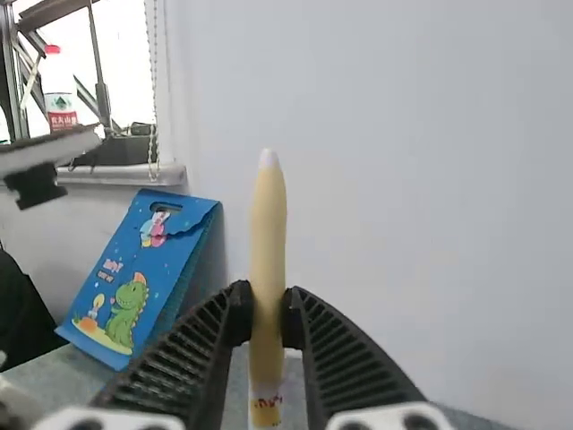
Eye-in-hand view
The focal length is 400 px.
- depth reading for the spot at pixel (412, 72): 415 millimetres
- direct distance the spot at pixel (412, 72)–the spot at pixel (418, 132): 61 millimetres
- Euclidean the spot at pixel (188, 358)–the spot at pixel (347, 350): 36 millimetres
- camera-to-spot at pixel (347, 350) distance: 94 millimetres
